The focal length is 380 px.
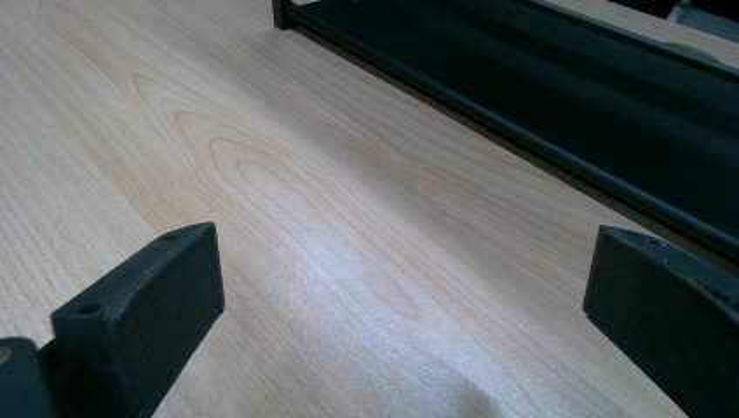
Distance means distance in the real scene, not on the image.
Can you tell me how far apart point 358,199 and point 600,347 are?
14.7cm

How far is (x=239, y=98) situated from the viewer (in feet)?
0.950

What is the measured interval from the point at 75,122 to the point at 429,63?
267 millimetres

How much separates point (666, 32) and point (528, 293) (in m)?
0.495

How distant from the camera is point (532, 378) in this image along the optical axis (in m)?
0.167

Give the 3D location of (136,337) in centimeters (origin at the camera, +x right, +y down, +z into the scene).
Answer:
(-3.8, 2.1, 6.2)

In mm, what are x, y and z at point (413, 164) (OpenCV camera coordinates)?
(30, -30, 258)

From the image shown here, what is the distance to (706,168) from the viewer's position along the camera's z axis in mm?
259

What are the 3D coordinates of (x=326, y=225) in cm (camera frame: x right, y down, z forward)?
(-2.4, 0.9, 21.4)

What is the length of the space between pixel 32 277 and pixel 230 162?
0.113m

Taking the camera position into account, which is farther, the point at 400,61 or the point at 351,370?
the point at 400,61

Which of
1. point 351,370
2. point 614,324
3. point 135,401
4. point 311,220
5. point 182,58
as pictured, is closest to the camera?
point 135,401

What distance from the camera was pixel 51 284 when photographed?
17.4cm

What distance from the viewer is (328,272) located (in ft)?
0.636

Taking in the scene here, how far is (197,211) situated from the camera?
211 millimetres

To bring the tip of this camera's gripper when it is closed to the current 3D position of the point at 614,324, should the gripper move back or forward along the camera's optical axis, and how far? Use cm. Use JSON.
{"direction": "back", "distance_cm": 2.6}

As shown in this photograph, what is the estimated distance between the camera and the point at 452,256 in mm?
208

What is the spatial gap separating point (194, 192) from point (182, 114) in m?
0.082

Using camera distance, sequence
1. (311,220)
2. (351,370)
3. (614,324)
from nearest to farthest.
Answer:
(614,324) < (351,370) < (311,220)

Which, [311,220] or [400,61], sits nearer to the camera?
[311,220]

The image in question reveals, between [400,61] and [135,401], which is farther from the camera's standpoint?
[400,61]

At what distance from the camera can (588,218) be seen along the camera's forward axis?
0.240 metres

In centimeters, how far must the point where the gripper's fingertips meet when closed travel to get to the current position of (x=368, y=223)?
10.6

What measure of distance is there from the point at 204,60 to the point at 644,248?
343 millimetres

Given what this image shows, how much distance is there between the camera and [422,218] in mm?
225

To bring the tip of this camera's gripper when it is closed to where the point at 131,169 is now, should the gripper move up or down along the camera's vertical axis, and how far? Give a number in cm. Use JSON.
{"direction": "up", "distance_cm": 3.0}

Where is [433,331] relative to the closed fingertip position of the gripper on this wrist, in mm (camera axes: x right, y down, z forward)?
(21, 51, 65)
